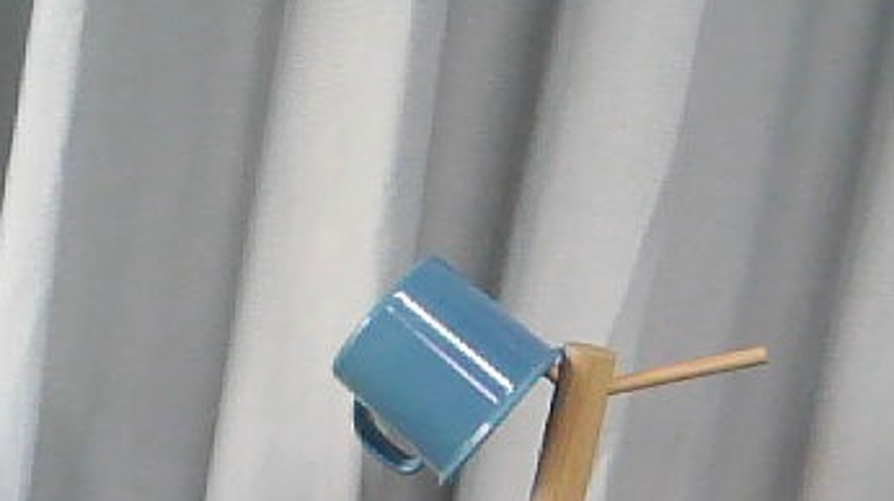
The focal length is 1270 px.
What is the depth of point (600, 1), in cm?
62.0
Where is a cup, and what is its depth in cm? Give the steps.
Position in the image: (435, 362)
Edge pixels: (369, 312), (494, 427)
Size in the image = √((494 - 369)² + (427 - 312)²) = 170 px
Actual size ≈ 6.8 cm
Distance = focal length × actual size / size in the image = 1270 × 6.8 / 170 = 50.8 cm
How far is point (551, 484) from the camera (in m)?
0.49
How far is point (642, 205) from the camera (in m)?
0.63
